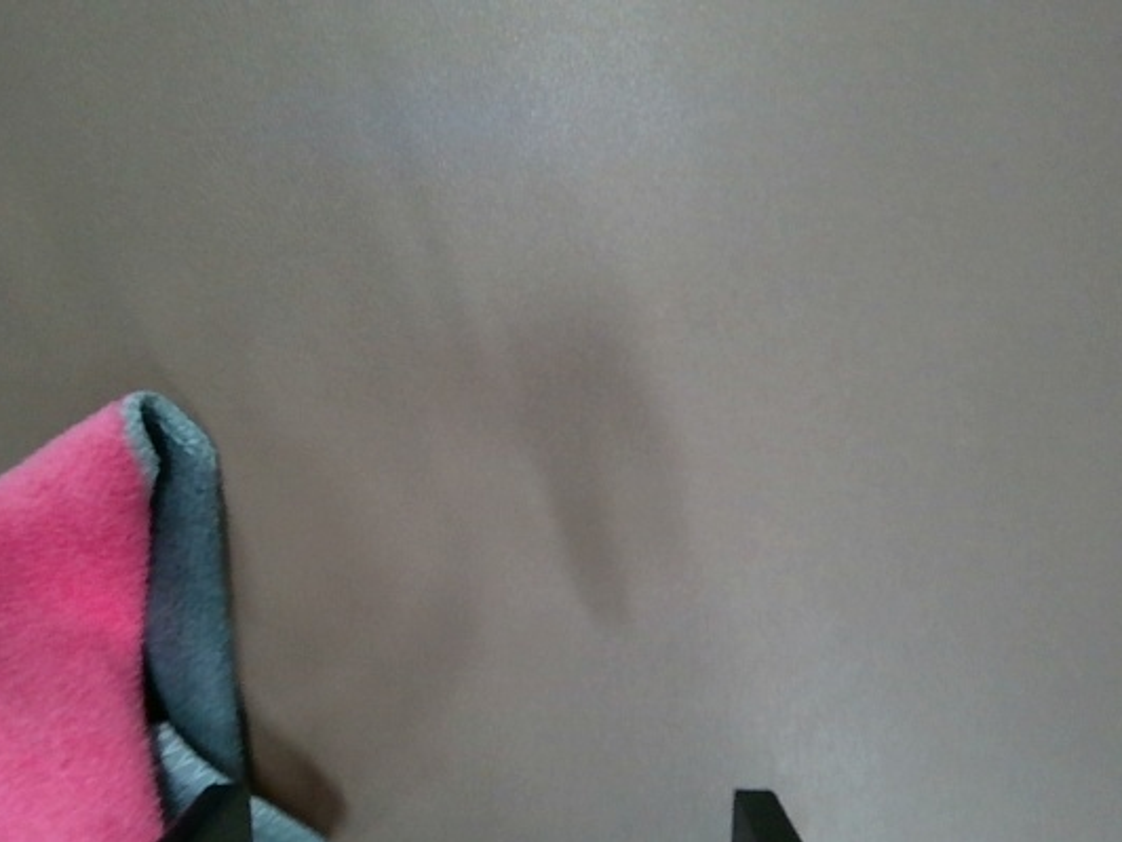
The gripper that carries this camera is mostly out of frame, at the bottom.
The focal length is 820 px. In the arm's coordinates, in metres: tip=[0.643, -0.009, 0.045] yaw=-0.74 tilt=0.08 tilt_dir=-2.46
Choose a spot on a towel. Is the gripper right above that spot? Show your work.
Towel: at (57, 707)
Where the gripper would land: (510, 715)
Gap right in the picture ≈ -0.093 m
Gap up in the picture ≈ 0.016 m
Picture right, in the arm's axes = (cos(yaw), sin(yaw)) = (cos(-0.74), sin(-0.74)) = (0.738, -0.674)
Picture up, in the arm's axes = (-sin(yaw), cos(yaw)) = (0.674, 0.738)
Move = gap right × picture right + gap up × picture up = -0.093 × (0.738, -0.674) + 0.016 × (0.674, 0.738) = (-0.058, 0.074) m
Goal = tip + move = (0.643, -0.009) + (-0.058, 0.074) = (0.585, 0.065) m
Length of the move = √((-0.058)² + 0.074²) = 0.094 m
Lined up (within 0.02 m)? 0.094 ≥ 0.02, so no
